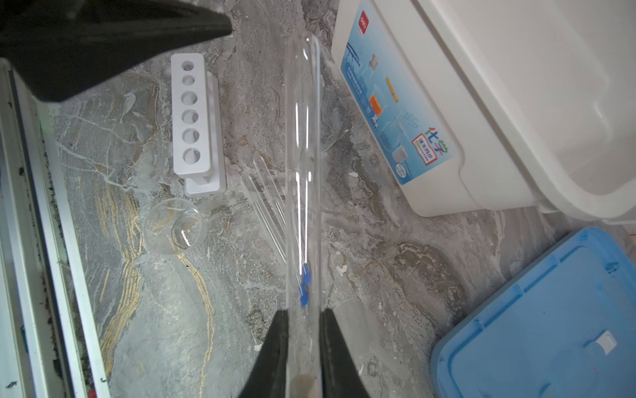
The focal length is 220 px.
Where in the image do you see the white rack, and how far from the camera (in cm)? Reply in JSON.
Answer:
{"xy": [189, 113], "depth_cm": 24.8}

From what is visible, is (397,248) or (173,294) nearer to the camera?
(173,294)

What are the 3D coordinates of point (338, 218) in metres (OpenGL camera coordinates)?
(0.046, -0.029, -0.287)

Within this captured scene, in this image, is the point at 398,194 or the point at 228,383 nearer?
the point at 228,383

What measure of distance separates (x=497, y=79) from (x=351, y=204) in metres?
0.182

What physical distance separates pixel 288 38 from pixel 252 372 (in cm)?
39.1

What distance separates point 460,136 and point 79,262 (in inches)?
15.53

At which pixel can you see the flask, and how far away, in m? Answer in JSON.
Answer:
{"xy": [175, 226], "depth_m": 0.260}

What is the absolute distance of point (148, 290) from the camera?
241 mm

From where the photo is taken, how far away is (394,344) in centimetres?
26.0

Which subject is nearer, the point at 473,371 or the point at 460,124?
the point at 460,124

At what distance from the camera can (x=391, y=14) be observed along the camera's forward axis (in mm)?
201

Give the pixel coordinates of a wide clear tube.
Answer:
(303, 137)

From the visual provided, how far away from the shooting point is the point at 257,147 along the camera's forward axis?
0.971 ft

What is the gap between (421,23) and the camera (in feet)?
0.574

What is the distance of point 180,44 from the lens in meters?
0.097

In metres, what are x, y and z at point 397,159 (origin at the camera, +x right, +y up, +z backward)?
(0.119, 0.041, -0.277)

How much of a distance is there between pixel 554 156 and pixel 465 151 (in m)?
0.055

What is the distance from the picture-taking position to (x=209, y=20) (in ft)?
0.335

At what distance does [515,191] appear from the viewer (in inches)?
6.37
